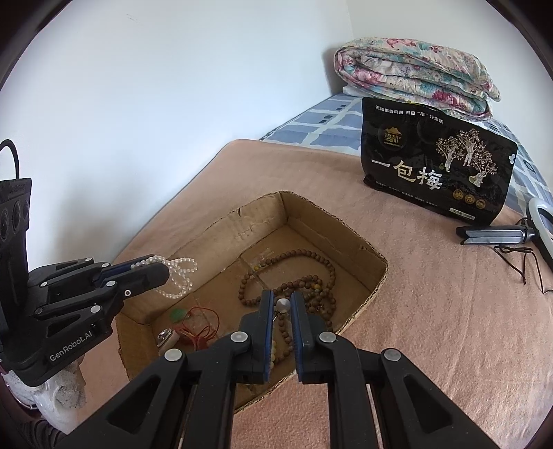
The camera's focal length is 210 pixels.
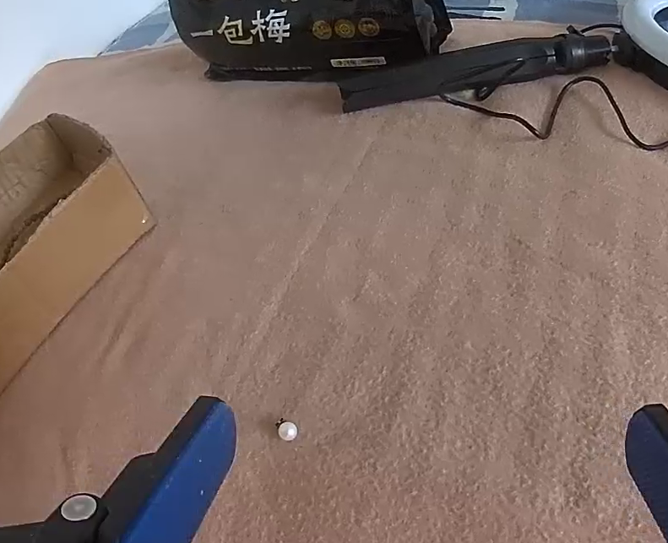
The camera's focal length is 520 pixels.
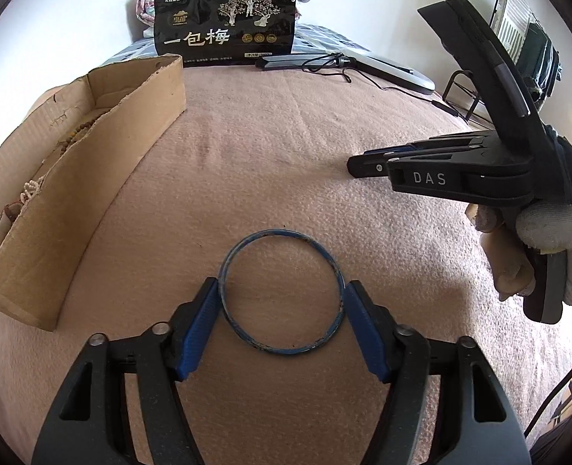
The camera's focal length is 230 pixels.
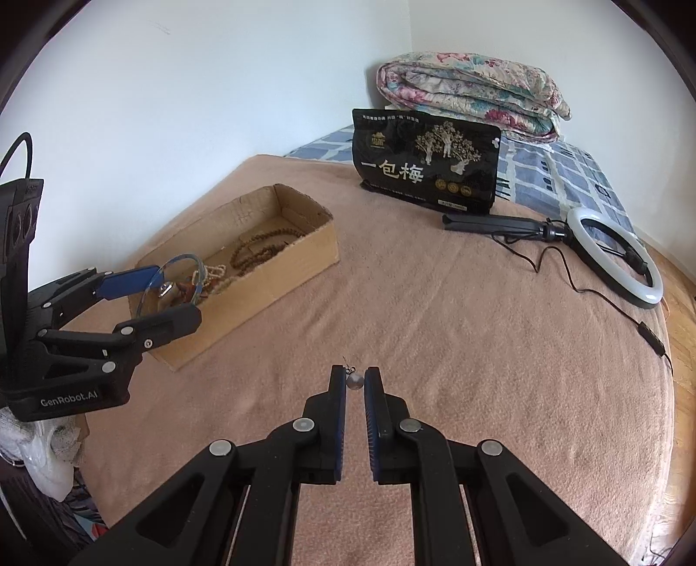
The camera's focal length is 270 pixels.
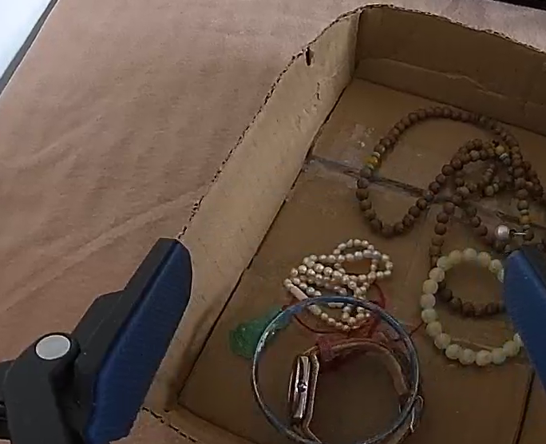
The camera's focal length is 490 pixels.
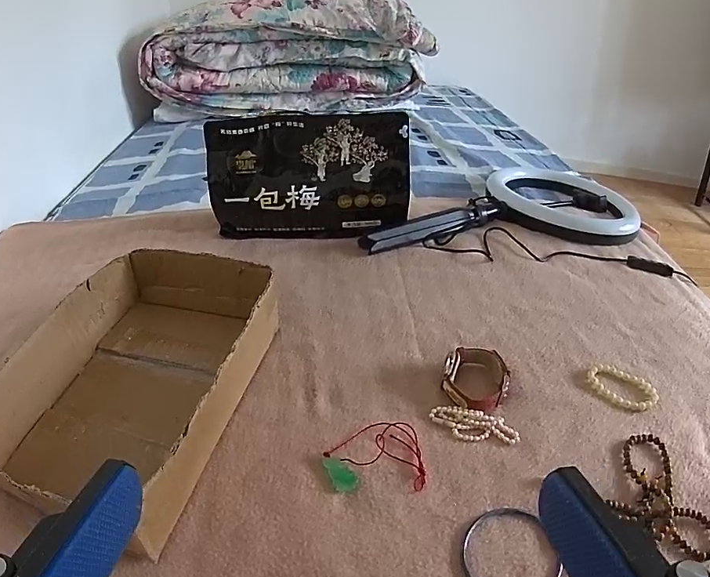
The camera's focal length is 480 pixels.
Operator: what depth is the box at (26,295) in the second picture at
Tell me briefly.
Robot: About 11.1 inches from the camera.
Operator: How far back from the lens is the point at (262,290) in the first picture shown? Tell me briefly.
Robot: 9.4 inches from the camera.
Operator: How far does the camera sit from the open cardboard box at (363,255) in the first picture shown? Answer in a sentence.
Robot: Its depth is about 7.6 inches.
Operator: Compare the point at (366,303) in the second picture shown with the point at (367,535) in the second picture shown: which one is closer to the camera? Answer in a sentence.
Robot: The point at (367,535) in the second picture shown is closer to the camera.
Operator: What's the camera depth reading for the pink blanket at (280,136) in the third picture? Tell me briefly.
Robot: Approximately 7.8 inches.
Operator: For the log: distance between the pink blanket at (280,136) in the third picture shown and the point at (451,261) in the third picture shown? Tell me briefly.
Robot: Somewhere around 7.1 inches.
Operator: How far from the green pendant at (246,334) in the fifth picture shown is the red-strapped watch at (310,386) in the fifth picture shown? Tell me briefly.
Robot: roughly 1.9 inches
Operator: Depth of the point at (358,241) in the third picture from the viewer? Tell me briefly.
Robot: Close to 5.7 inches.
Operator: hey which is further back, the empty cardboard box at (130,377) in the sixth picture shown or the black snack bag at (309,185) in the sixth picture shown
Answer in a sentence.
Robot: The black snack bag lies farther out.
